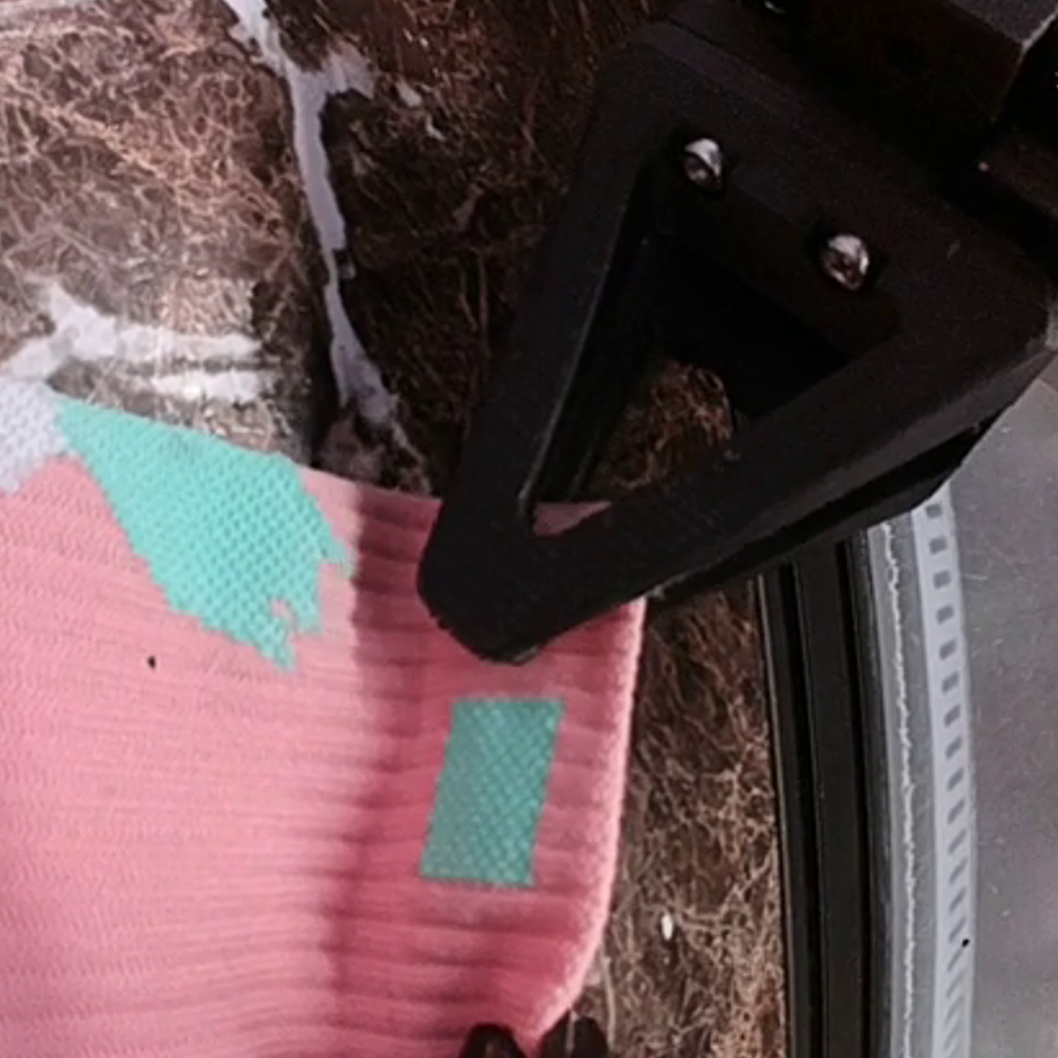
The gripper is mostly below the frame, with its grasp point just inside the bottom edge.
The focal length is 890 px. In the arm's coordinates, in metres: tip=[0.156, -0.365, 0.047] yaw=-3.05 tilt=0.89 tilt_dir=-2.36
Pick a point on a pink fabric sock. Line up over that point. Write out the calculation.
Pink fabric sock: at (101, 843)
Spot straight below the gripper: (378, 987)
Offset right in the picture: about -0.041 m
Offset up in the picture: about 0.027 m
Picture right, in the arm's axes = (cos(yaw), sin(yaw)) = (cos(-3.05), sin(-3.05)) = (-0.996, -0.091)
Picture up, in the arm's axes = (-sin(yaw), cos(yaw)) = (0.091, -0.996)
Move = offset right * picture right + offset up * picture up = -0.041 * (-0.996, -0.091) + 0.027 * (0.091, -0.996) = (0.043, -0.023) m
Goal = tip + move = (0.156, -0.365) + (0.043, -0.023) = (0.199, -0.388) m
Distance to move = sqrt(0.043^2 + (-0.023)^2) = 0.049 m
Already lined up (within 0.02 m)? 0.049 >= 0.02, so no
